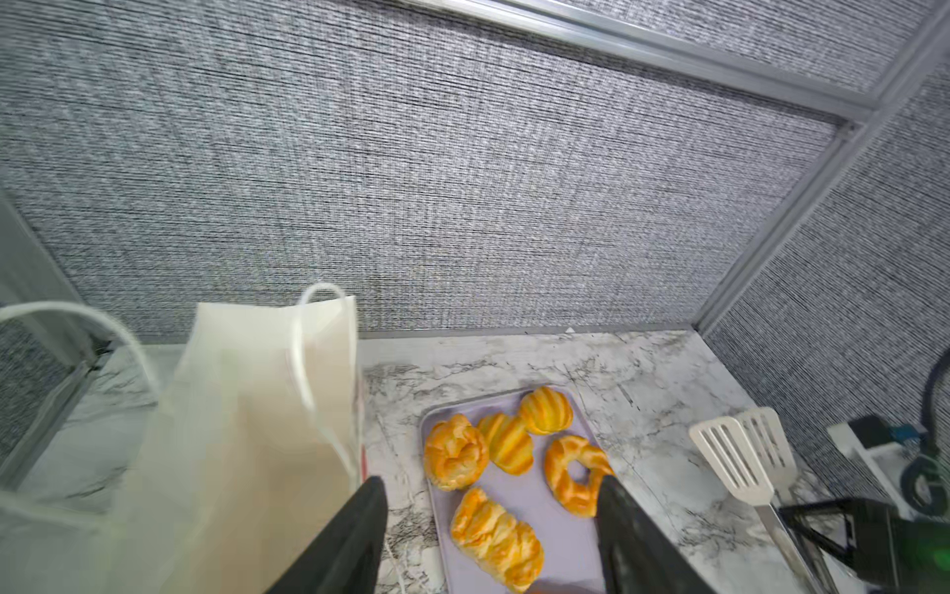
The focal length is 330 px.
Project the fingertip-to-lilac tray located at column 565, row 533 vector onto the approach axis: how long is it?
Answer:
19.1 centimetres or so.
What two moves in the plane perpendicular to the gripper's axis would put the TCP in line with the lilac tray?
Answer:
Just 10.2 centimetres to the right and 34.9 centimetres down.
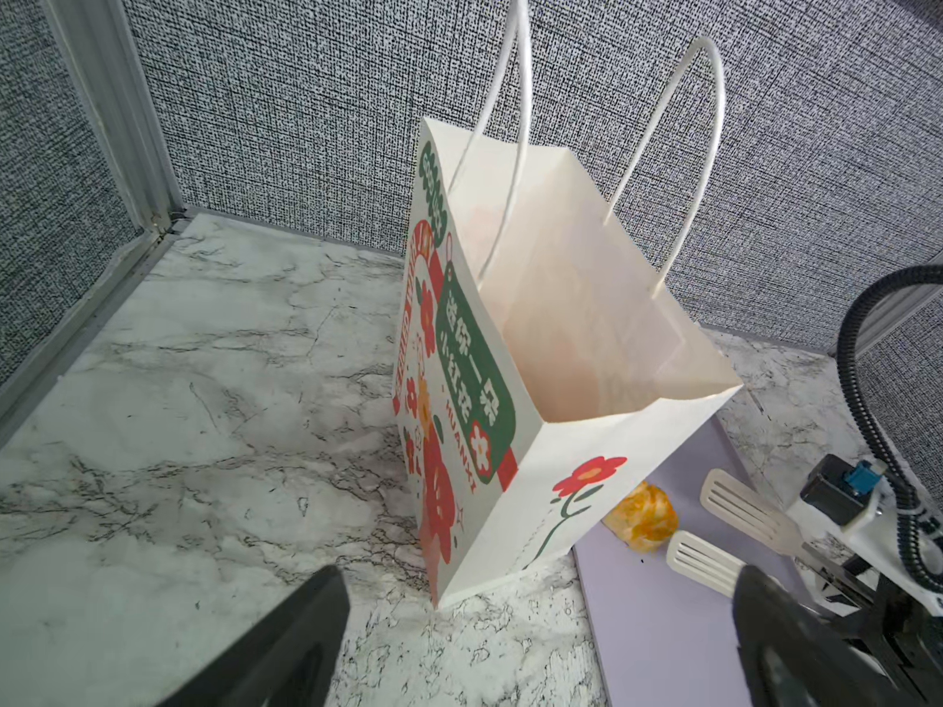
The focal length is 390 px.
Project the fingertip-to-white paper bag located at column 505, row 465 vector onto the approach axis: how long is it?
Answer:
6.3 centimetres or so.
What two moves in the plane perpendicular to the gripper's axis would put the TCP in line with the lilac tray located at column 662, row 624?
Answer:
Just 12.0 centimetres to the right and 27.8 centimetres down.
